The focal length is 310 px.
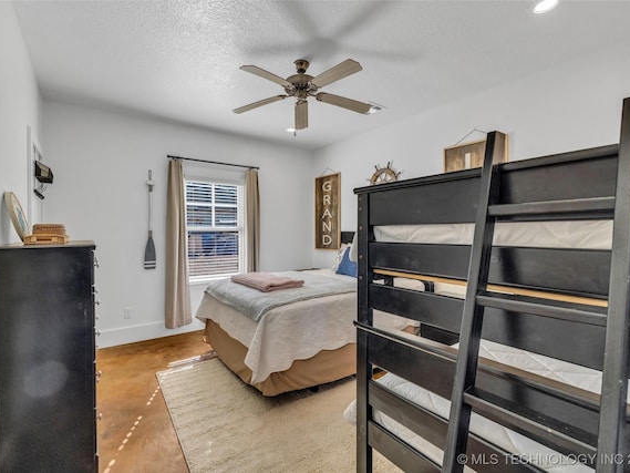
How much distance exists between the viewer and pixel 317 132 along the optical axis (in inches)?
173

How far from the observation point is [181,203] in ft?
12.7

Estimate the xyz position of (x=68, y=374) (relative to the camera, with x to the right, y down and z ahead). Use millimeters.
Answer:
(-1178, 659, 1456)

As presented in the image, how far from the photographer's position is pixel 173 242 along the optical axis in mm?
3789

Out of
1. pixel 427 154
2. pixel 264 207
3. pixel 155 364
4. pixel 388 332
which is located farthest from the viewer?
pixel 264 207

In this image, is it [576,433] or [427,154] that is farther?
[427,154]

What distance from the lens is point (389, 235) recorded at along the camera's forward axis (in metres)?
1.34

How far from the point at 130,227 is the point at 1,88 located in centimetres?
219

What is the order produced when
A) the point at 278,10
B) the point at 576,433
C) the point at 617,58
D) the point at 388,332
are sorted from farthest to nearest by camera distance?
the point at 617,58 > the point at 278,10 > the point at 388,332 > the point at 576,433

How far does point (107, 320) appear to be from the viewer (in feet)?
11.4

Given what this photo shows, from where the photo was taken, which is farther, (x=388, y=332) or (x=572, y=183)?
(x=388, y=332)

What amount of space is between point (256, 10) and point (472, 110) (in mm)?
2374

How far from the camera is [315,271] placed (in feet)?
13.5

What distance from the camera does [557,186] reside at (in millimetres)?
862

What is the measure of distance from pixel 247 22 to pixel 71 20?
116 centimetres

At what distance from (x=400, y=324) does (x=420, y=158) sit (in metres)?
1.96

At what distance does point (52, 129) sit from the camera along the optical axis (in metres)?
3.19

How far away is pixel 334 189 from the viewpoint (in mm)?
4891

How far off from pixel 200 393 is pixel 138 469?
78 centimetres

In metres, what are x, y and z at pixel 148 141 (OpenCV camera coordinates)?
(-2.03, -1.16, 3.75)

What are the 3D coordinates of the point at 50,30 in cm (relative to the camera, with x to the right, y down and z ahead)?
(-184, -143, 211)

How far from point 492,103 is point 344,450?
10.6ft

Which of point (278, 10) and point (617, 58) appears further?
point (617, 58)
